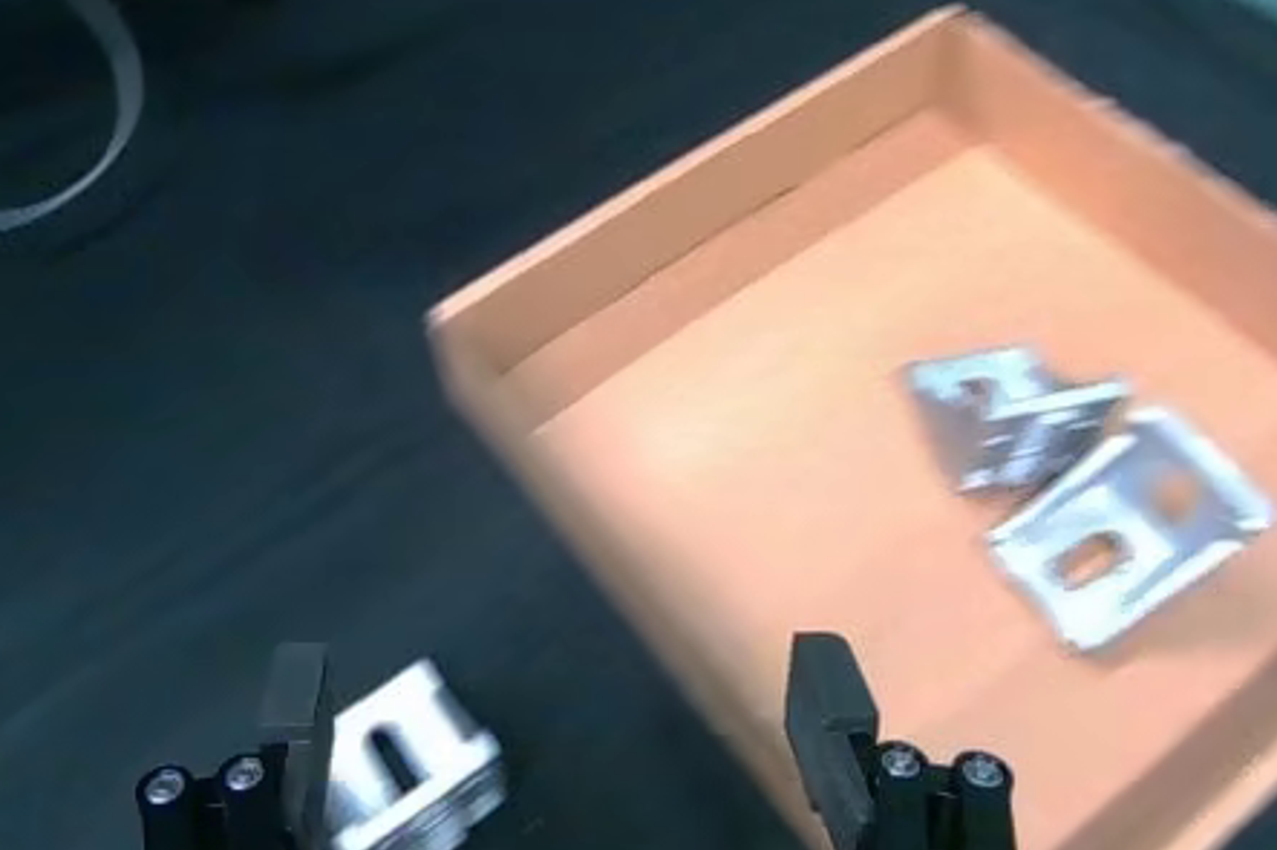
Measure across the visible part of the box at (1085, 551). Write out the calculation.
True size ≈ 20.2 cm
Endpoints: (744, 125), (1275, 789)
Size in pixels = √((1275 - 744)² + (789 - 125)²) = 850 px
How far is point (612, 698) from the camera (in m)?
0.280
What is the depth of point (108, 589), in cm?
30.8
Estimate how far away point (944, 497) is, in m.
0.304
